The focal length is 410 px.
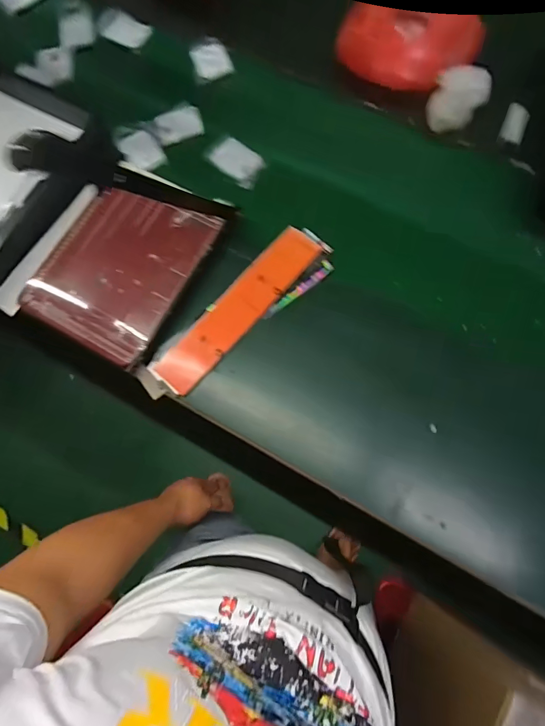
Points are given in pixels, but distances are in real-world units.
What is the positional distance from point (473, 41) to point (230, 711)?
110.5cm

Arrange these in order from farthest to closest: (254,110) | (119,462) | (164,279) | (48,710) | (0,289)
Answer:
1. (119,462)
2. (254,110)
3. (0,289)
4. (164,279)
5. (48,710)

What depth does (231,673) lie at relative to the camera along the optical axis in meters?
0.26

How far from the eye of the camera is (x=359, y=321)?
1.04 metres

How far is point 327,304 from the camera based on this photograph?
41.31 inches

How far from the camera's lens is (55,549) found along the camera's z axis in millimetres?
392

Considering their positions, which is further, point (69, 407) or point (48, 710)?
point (69, 407)

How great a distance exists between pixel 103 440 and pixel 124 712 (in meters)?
1.56

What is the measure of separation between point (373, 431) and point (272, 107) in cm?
79.4

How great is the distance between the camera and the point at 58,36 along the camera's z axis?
96.1 cm

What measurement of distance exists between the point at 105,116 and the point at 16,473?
135.3 cm

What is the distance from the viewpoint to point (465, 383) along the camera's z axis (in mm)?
914

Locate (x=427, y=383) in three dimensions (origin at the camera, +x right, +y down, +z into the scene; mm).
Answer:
(369, 48, 970)

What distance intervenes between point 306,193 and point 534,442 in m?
0.73

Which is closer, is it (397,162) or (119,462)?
(397,162)

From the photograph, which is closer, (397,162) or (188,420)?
(397,162)

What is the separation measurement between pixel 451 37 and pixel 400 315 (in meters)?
0.57

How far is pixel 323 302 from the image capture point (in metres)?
1.05

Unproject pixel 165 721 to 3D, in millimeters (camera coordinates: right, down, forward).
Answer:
(-51, 173, 196)

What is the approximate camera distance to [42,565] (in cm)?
37.2

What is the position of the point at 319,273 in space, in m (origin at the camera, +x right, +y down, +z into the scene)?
(0.088, -0.170, 0.768)

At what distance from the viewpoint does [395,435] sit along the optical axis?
3.295ft

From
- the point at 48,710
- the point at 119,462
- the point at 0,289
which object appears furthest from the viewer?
the point at 119,462
